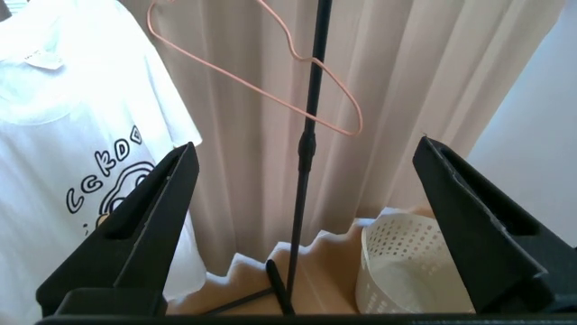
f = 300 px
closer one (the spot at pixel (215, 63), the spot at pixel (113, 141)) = The spot at pixel (113, 141).
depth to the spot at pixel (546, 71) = 40.9 in.
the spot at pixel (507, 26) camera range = 35.4 in.
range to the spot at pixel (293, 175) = 41.7 in.
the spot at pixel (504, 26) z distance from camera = 35.3 in.
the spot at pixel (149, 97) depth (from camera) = 22.9 in.
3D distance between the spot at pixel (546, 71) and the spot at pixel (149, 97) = 51.0 in.
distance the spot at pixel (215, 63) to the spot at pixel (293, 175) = 20.3 in.
